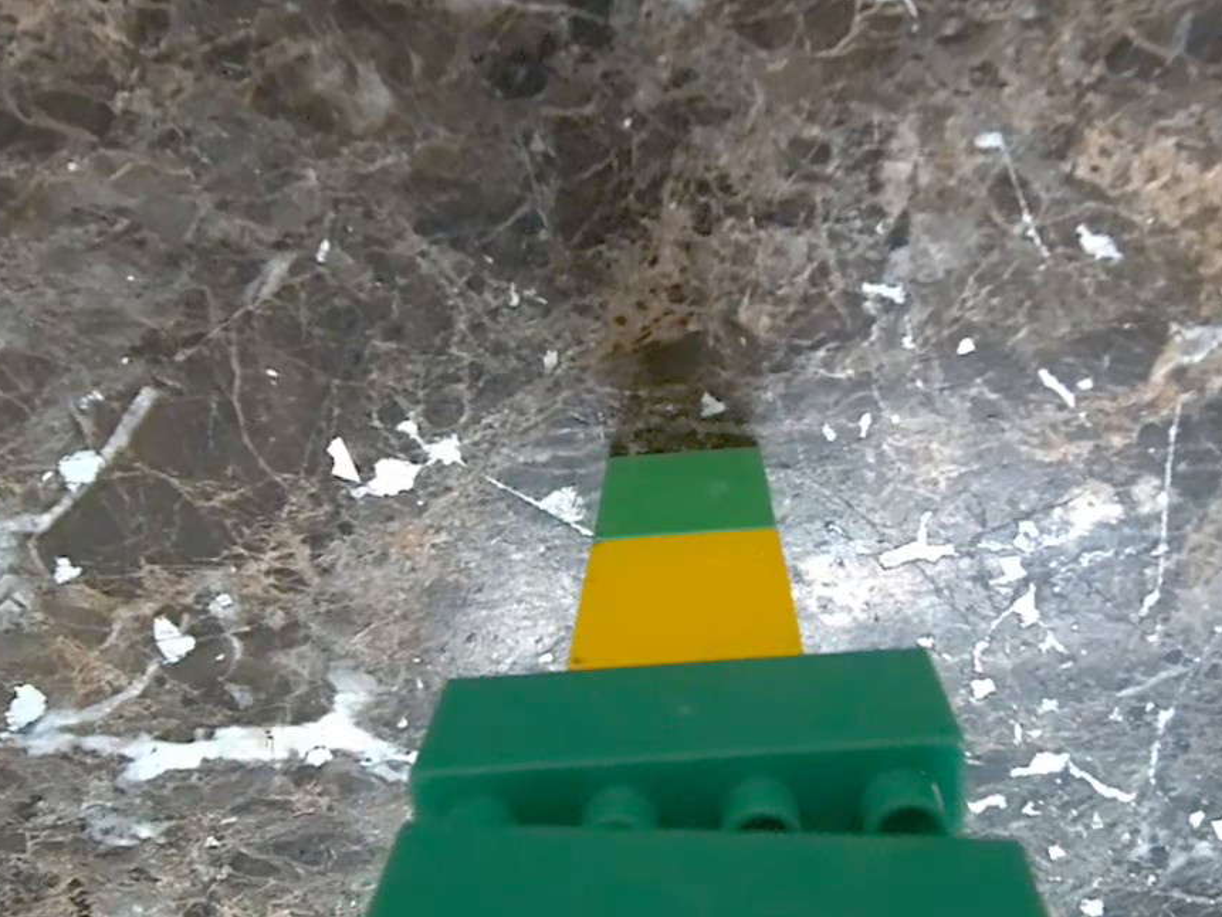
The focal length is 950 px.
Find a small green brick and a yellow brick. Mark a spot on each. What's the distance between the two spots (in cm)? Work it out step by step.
Small green brick: at (664, 490), depth ≈ 18.1 cm
Yellow brick: at (683, 596), depth ≈ 14.6 cm
Gap in the image plane ≈ 1.5 cm
Depth gap = 18.1 − 14.6 = 3.5 cm
Straight-line distance = √(gap in the image plane² + depth gap²) = √(1.5² + 3.5²) = 3.8 cm
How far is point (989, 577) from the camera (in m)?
0.207
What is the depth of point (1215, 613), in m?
0.210
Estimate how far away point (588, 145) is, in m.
0.176
